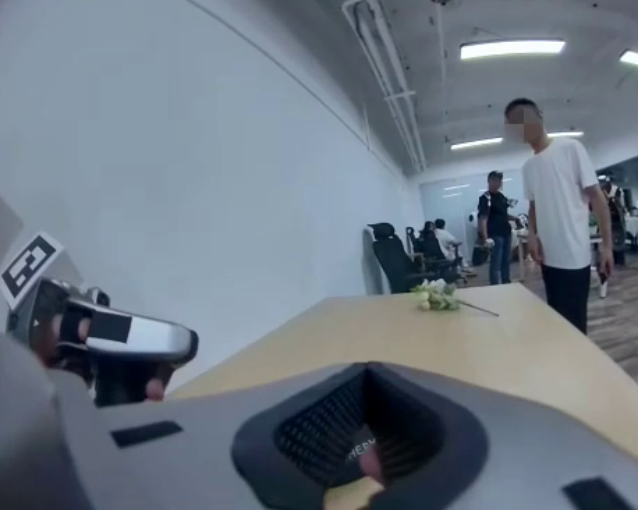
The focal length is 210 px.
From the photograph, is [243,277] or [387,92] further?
[387,92]

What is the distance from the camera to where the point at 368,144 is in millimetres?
2304

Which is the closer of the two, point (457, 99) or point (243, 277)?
point (243, 277)

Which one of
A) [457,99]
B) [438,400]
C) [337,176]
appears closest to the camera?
[438,400]

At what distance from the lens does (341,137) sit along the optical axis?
1691 millimetres

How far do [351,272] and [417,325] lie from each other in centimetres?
95.4

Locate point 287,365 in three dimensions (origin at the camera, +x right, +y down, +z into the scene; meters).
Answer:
(-0.093, 0.295, 0.539)

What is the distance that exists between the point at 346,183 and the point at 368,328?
1.283 metres

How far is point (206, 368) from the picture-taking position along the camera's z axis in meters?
0.589

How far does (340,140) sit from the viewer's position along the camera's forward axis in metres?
1.652

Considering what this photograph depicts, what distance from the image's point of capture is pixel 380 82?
1.861 metres

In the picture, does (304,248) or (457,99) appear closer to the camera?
(304,248)

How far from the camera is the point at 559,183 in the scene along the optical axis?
55.1 centimetres

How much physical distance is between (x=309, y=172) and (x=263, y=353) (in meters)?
1.001

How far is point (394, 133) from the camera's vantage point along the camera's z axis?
3.650 meters

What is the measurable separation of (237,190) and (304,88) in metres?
1.001

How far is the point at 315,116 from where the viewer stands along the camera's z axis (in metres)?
1.347

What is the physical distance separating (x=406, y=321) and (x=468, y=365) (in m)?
0.309

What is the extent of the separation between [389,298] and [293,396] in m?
0.919

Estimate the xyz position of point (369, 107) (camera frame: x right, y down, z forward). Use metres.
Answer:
(0.624, -2.082, 2.556)

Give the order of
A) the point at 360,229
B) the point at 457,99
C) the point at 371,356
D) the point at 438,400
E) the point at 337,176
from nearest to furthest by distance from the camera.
the point at 438,400
the point at 371,356
the point at 337,176
the point at 360,229
the point at 457,99

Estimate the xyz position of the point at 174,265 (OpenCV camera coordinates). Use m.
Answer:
(-0.419, 0.029, 0.579)

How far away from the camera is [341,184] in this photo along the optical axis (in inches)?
62.60
